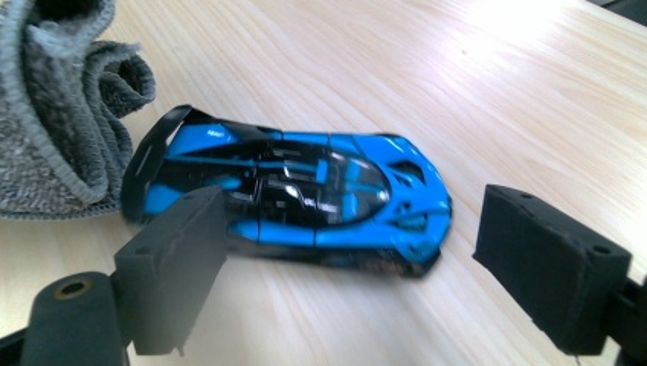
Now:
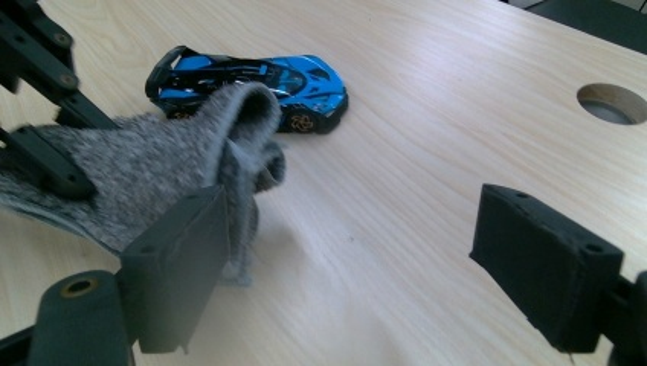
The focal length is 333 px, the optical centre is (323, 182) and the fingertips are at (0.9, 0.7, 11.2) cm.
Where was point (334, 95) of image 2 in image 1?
[439, 215]
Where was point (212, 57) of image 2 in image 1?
[235, 127]
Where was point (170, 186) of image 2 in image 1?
out of view
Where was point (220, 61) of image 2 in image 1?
[248, 140]
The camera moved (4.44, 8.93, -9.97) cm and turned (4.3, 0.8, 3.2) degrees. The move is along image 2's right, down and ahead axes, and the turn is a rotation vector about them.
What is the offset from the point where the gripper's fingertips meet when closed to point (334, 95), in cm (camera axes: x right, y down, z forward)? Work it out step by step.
Match in image 1: (439, 215)
Lens distortion: small
Without the rotation = (439, 215) rotated by (-4.3, -0.8, -3.2) degrees = (437, 234)
Parallax in y = 234 − 95 = 139 px
Pixels from centre = 234 − 182 = 52 px
Depth = (focal length × move down − pixels from centre × move ahead) ÷ parallax = (333 × 8.93 − 52 × (-9.97)) ÷ 139 = (2973.69 − (-518.44)) ÷ 139 = 3492.13 ÷ 139 = 25.1 cm
Right of the camera = (x − centre x) × depth ÷ focal length = (334 − 323) × 25.1 ÷ 333 = 0.8 cm
Down from the camera = (y − centre y) × depth ÷ focal length = (95 − 182) × 25.1 ÷ 333 = -6.6 cm
Offset = (right, down, depth) − fingertips = (0.8, -6.6, 25.1) − (0.9, 0.7, 11.2) = (-0.1, -7.3, 13.9) cm
Between the fingers? no
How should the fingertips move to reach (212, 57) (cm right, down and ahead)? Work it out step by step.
Match in image 1: (235, 127)
Lens distortion: small
Without the rotation = (235, 127) rotated by (-4.3, -0.8, -3.2) degrees = (229, 157)
Parallax in y = 157 − 57 = 100 px
Pixels from centre = 157 − 182 = -25 px
Depth = (focal length × move down − pixels from centre × move ahead) ÷ parallax = (333 × 8.93 − (-25) × (-9.97)) ÷ 100 = (2973.69 − 249.25) ÷ 100 = 2724.44 ÷ 100 = 27.2 cm
Right of the camera = (x − centre x) × depth ÷ focal length = (212 − 323) × 27.2 ÷ 333 = -9.1 cm
Down from the camera = (y − centre y) × depth ÷ focal length = (57 − 182) × 27.2 ÷ 333 = -10.2 cm
Offset = (right, down, depth) − fingertips = (-9.1, -10.2, 27.2) − (0.9, 0.7, 11.2) = (-10.0, -10.9, 16.0) cm
Between the fingers? no
